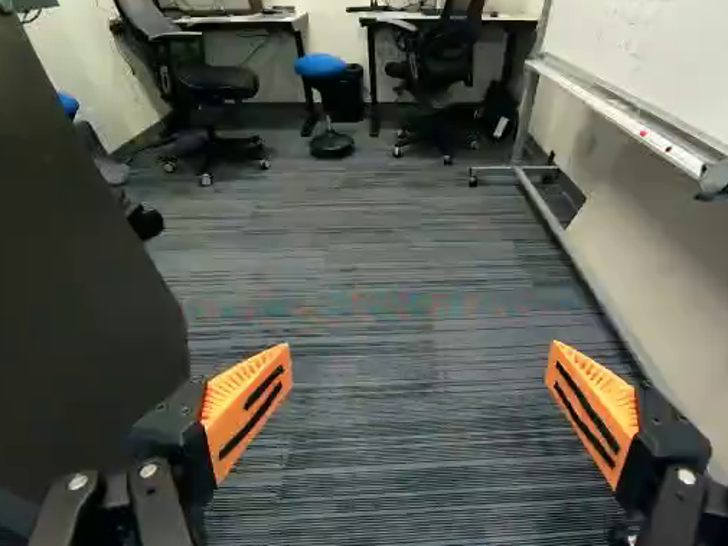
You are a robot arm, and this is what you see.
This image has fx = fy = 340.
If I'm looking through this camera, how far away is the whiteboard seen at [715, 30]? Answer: 0.67 m
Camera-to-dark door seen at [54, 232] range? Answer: 0.74 m
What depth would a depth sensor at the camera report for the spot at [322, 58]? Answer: 2.15 m
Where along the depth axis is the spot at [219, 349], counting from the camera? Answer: 1.30 m
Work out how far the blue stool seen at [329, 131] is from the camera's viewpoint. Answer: 2.52 m
